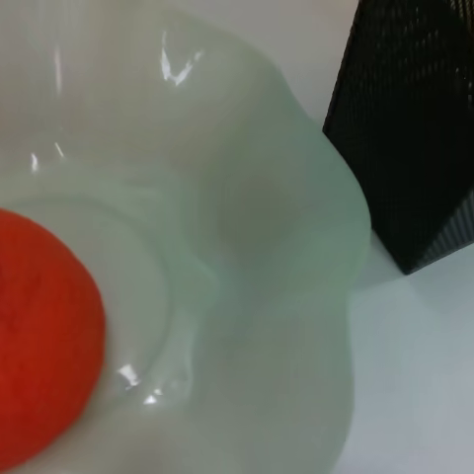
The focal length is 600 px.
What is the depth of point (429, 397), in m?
0.229
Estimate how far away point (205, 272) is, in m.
0.235
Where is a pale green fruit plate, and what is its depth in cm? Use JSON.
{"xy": [278, 248], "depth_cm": 22.2}
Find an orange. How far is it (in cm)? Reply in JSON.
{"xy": [17, 365], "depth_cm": 16.6}
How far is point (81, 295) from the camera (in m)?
0.191
